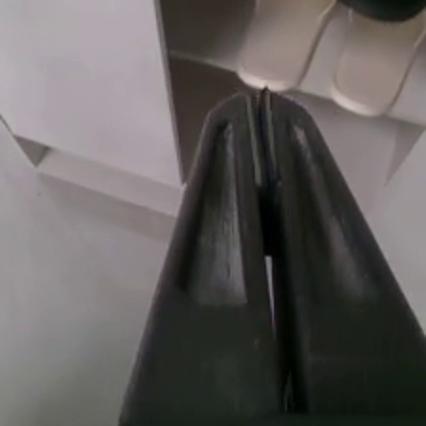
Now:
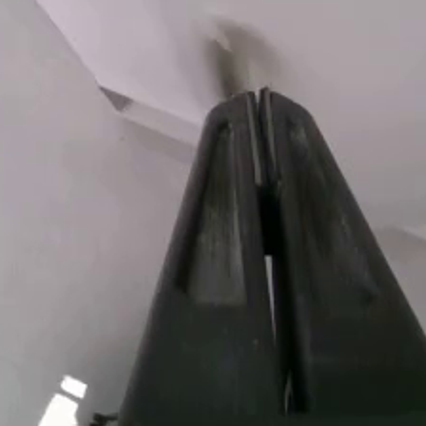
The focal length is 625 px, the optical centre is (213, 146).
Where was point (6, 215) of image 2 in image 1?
out of view
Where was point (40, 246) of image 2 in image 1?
out of view
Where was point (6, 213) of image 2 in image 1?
out of view
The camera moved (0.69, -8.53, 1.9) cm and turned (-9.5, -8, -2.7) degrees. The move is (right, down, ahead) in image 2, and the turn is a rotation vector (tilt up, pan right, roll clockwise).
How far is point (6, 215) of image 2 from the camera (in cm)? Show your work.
In image 1: out of view, so can't triangulate
Estimated depth: about 94.1 cm
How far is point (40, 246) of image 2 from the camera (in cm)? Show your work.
In image 1: out of view, so can't triangulate
Estimated depth: about 92.0 cm
